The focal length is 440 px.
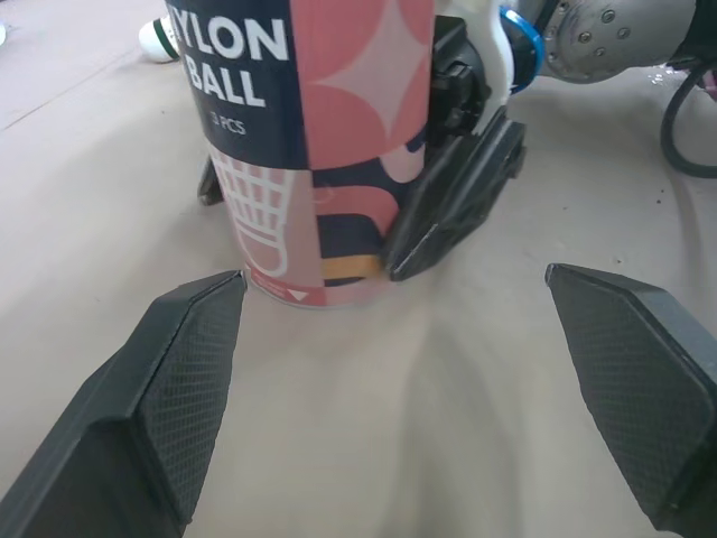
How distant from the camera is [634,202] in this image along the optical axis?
0.195m

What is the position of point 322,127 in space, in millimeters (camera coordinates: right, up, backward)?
(-9, 34, -106)

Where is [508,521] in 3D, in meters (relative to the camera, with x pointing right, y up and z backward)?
(0.037, -0.063, -0.109)

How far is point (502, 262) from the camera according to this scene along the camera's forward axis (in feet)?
0.566

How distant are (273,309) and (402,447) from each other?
0.218ft

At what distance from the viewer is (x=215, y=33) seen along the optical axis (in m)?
0.094

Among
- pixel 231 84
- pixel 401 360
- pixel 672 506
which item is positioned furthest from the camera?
pixel 401 360

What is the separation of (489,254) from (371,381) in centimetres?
7.3

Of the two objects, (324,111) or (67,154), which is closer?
(324,111)

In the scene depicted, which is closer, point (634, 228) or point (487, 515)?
point (487, 515)

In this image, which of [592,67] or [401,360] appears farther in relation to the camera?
[592,67]

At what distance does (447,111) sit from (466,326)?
0.074 metres

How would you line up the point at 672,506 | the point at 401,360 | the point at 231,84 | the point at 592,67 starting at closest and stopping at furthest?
the point at 672,506, the point at 231,84, the point at 401,360, the point at 592,67

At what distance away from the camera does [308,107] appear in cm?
10.2

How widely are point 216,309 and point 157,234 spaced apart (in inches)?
4.53

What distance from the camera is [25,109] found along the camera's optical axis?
25.8cm

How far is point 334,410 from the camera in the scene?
13.1 centimetres

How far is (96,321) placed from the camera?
0.505 ft

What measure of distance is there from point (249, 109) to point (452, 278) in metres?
0.098

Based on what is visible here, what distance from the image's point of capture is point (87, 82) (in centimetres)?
28.2

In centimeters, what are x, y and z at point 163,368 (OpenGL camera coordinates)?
(-2.8, -1.4, -6.2)

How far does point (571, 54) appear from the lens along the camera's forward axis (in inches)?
8.32

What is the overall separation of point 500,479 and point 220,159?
0.115 metres
